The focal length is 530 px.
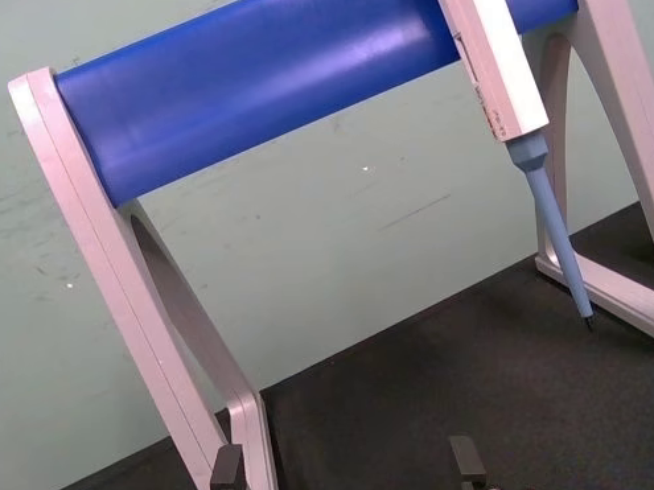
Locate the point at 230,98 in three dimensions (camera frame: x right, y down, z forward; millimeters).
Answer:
(-48, -73, 264)

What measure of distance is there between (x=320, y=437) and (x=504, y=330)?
148 mm

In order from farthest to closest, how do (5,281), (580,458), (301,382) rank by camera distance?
(5,281) → (301,382) → (580,458)

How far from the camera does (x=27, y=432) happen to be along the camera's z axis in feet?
2.222

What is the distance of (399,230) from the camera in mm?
706

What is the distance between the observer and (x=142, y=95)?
0.262 metres

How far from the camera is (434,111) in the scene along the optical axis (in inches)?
26.70

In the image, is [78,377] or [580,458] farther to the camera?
[78,377]

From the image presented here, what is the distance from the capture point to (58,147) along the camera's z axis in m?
0.253

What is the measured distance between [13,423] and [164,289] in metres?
0.511

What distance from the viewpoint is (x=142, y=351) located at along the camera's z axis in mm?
259

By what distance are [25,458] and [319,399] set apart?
52.7 cm

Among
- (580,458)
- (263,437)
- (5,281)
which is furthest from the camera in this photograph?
(5,281)

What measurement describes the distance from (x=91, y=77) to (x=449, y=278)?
57.0cm

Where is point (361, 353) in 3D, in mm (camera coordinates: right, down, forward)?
(27, 85, 411)

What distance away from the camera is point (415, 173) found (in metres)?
0.691

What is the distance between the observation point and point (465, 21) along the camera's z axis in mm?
241

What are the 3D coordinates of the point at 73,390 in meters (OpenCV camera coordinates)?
(-0.327, 0.188, 0.668)

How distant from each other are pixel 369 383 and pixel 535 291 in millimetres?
144

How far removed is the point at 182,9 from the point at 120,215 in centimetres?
41.6

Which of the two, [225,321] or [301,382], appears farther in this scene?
[225,321]

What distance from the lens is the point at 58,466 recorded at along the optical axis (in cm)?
69.4

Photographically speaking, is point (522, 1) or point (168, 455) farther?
point (168, 455)
